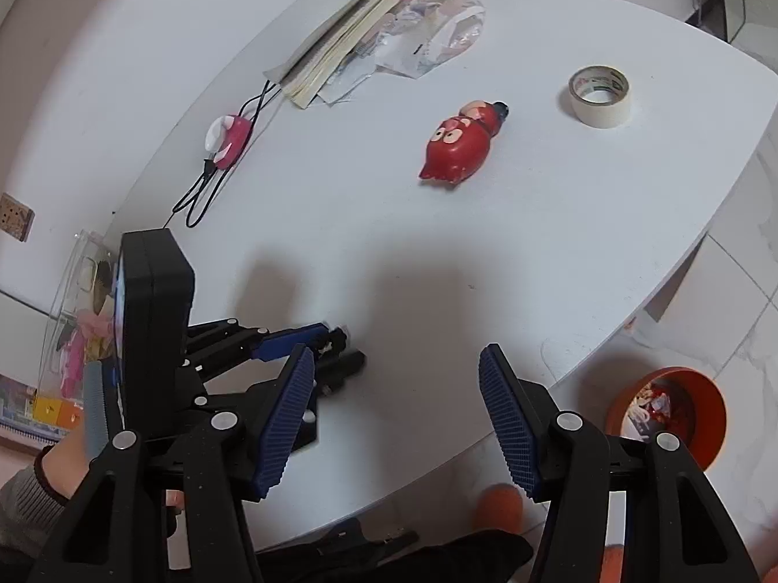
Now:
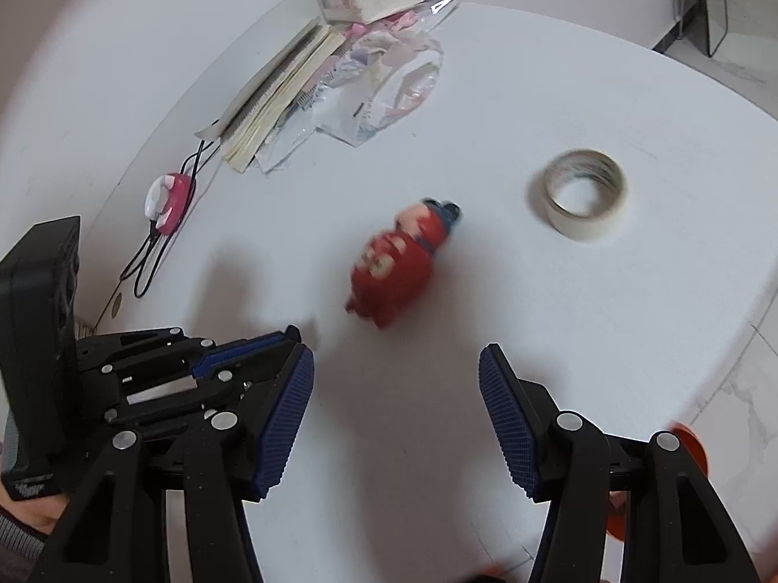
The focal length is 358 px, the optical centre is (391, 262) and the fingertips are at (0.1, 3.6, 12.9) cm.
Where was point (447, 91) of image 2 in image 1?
[490, 40]
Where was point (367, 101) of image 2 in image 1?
[426, 42]
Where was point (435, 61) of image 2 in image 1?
[479, 16]
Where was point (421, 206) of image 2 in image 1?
[481, 101]
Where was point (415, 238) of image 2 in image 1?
[476, 120]
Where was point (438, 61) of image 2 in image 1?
[482, 16]
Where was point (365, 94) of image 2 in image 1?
[424, 37]
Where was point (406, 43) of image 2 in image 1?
out of view
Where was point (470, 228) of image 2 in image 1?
[516, 121]
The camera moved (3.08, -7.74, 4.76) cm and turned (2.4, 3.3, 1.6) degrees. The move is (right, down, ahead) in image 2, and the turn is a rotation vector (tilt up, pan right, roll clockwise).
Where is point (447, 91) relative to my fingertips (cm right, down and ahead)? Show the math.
Same point in image 1: (490, 40)
Lens distortion: too large to triangulate
Depth by eye: about 27.0 cm
Right of the camera: about 4.6 cm
Down from the camera: about -14.2 cm
From the fingertips = (right, down, depth) - fingertips = (4.6, -14.2, 27.0) - (0.1, 3.6, 12.9) = (4.5, -17.8, 14.1) cm
Between the fingers? no
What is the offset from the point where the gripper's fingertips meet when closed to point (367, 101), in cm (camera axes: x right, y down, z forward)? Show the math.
Same point in image 1: (426, 42)
Lens distortion: too large to triangulate
Depth by eye: about 27.3 cm
Right of the camera: about -2.0 cm
Down from the camera: about -13.3 cm
From the fingertips = (right, down, depth) - fingertips = (-2.0, -13.3, 27.3) - (0.1, 3.6, 12.9) = (-2.1, -16.9, 14.4) cm
Between the fingers? no
